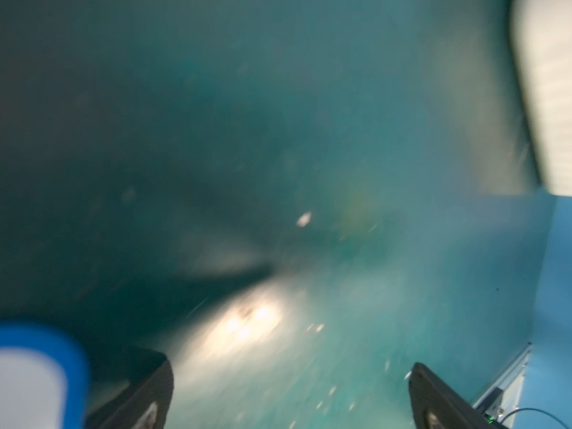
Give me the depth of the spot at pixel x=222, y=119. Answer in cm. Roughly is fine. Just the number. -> 9
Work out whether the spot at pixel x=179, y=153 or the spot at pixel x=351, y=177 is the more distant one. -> spot at pixel x=351, y=177
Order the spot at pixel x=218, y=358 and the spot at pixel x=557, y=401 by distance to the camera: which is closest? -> spot at pixel x=218, y=358
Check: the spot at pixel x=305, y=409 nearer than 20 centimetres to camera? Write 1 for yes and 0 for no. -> 1
